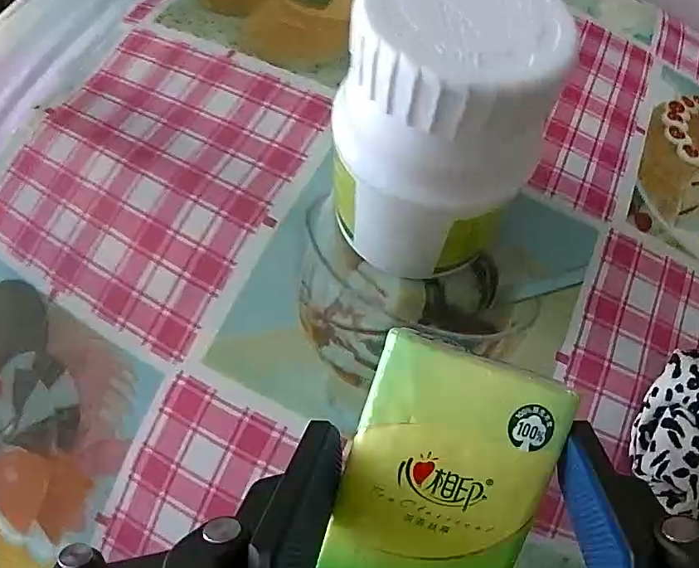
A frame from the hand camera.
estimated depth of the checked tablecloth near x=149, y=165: 19.5 centimeters
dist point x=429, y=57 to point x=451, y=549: 10.5 centimeters
